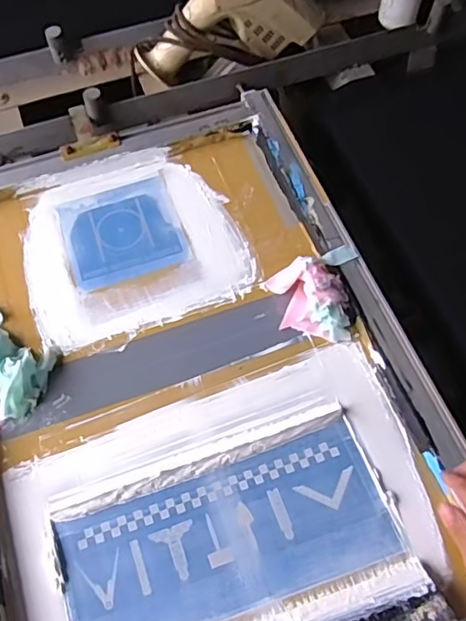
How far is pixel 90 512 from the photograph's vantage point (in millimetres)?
580

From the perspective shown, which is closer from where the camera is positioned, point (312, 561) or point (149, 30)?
point (312, 561)

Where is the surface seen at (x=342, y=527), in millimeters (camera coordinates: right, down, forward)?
(113, 225, 578)

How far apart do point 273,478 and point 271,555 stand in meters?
0.077

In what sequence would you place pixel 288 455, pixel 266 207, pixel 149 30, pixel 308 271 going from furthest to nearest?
pixel 149 30, pixel 266 207, pixel 308 271, pixel 288 455

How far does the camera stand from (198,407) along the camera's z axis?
0.636 metres

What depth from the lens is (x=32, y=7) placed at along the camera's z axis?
3.642ft

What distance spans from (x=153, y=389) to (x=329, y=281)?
0.247 meters

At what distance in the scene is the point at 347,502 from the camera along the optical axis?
0.590 meters

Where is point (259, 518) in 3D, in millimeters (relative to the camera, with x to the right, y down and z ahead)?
(28, 217, 580)

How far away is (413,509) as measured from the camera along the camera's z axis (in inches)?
23.07

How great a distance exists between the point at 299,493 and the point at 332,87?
0.694 meters

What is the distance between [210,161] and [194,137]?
0.041 meters

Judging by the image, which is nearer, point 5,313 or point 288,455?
point 288,455

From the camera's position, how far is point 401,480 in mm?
600

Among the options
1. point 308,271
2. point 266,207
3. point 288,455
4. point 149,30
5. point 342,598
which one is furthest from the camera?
point 149,30

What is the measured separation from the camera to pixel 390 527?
0.577m

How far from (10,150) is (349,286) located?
538 millimetres

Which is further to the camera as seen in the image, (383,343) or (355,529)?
(383,343)

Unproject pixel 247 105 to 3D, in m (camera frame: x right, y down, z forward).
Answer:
(0.020, -0.303, 0.852)

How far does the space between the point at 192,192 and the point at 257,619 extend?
0.537 metres

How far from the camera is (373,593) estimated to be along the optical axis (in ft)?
1.754

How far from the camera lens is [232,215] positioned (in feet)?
2.538
